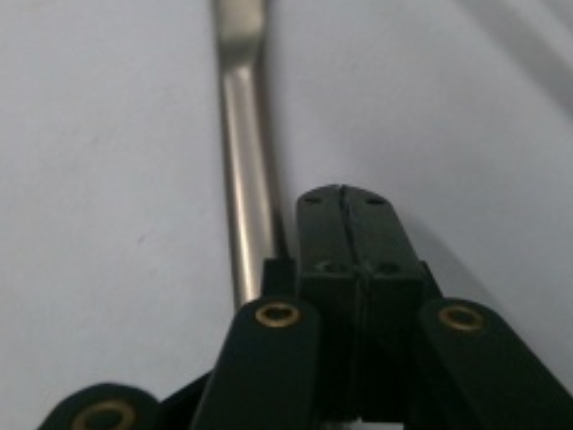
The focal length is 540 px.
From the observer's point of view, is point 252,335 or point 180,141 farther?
point 180,141

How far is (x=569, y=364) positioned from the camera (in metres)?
0.106

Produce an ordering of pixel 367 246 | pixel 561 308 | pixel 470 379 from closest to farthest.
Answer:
pixel 470 379
pixel 367 246
pixel 561 308

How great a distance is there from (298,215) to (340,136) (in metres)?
0.033

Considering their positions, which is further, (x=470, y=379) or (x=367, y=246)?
(x=367, y=246)

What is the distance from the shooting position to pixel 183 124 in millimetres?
117

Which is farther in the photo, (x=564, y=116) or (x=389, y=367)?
(x=564, y=116)

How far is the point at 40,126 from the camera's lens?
0.118 metres

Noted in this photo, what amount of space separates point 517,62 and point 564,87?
0.037 feet

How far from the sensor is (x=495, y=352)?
64 millimetres

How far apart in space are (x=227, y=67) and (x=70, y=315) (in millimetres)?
63

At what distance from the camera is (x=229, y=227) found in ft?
0.370

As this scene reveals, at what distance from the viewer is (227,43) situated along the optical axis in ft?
0.393

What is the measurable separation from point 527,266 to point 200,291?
67 mm

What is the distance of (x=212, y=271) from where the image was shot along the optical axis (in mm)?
111

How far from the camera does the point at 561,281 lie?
0.109 meters

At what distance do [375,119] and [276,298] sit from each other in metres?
0.057

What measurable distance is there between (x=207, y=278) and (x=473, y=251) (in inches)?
2.16

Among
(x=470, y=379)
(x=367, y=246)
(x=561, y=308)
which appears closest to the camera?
(x=470, y=379)

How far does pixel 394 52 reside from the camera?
0.391 ft

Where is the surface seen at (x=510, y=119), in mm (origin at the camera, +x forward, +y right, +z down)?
(116, 49, -21)

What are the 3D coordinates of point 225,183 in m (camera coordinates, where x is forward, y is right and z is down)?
(0.115, -0.013, -0.007)

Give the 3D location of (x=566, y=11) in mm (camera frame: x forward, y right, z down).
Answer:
(120, 64, -47)
